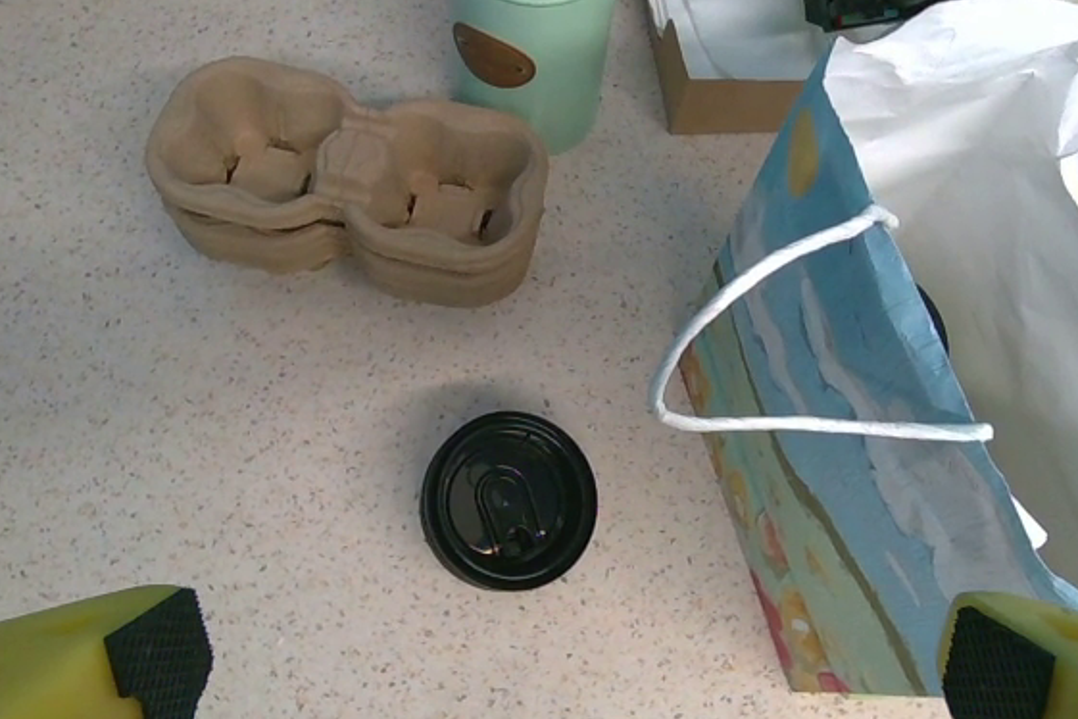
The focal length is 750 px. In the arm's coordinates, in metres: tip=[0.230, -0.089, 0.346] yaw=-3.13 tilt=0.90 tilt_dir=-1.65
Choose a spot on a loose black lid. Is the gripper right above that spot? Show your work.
Loose black lid: at (508, 500)
Going straight down, the gripper lands at: (506, 676)
Gap right in the picture ~ -0.002 m
Gap up in the picture ~ 0.084 m
Picture right, in the arm's axes = (cos(yaw), sin(yaw)) = (cos(-3.13), sin(-3.13)) = (-1.000, -0.012)
Picture up, in the arm's axes = (-sin(yaw), cos(yaw)) = (0.012, -1.000)
Move = gap right * picture right + gap up * picture up = -0.002 * (-1.000, -0.012) + 0.084 * (0.012, -1.000) = (0.003, -0.084) m
Goal = tip + move = (0.230, -0.089) + (0.003, -0.084) = (0.233, -0.173) m
Length of the move = sqrt(0.003**2 + (-0.084)**2) = 0.084 m
Lined up (within 0.02 m)? 0.084 >= 0.02, so no
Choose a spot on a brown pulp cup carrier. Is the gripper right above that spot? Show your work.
Brown pulp cup carrier: at (346, 181)
Going straight down, the gripper lands at: (506, 676)
Gap right in the picture ~ -0.097 m
Gap up in the picture ~ 0.245 m
Picture right, in the arm's axes = (cos(yaw), sin(yaw)) = (cos(-3.13), sin(-3.13)) = (-1.000, -0.012)
Picture up, in the arm's axes = (-sin(yaw), cos(yaw)) = (0.012, -1.000)
Move = gap right * picture right + gap up * picture up = -0.097 * (-1.000, -0.012) + 0.245 * (0.012, -1.000) = (0.100, -0.244) m
Goal = tip + move = (0.230, -0.089) + (0.100, -0.244) = (0.330, -0.333) m
Length of the move = sqrt(0.100**2 + (-0.244)**2) = 0.264 m
Lined up (within 0.02 m)? 0.264 >= 0.02, so no
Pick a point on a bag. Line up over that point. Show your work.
Bag: at (904, 470)
Going straight down, the gripper lands at: (506, 676)
Gap right in the picture ~ 0.116 m
Gap up in the picture ~ 0.055 m
Picture right, in the arm's axes = (cos(yaw), sin(yaw)) = (cos(-3.13), sin(-3.13)) = (-1.000, -0.012)
Picture up, in the arm's axes = (-sin(yaw), cos(yaw)) = (0.012, -1.000)
Move = gap right * picture right + gap up * picture up = 0.116 * (-1.000, -0.012) + 0.055 * (0.012, -1.000) = (-0.115, -0.056) m
Goal = tip + move = (0.230, -0.089) + (-0.115, -0.056) = (0.115, -0.145) m
Length of the move = sqrt((-0.115)**2 + (-0.056)**2) = 0.128 m
Lined up already (within 0.02 m)? 0.128 >= 0.02, so no
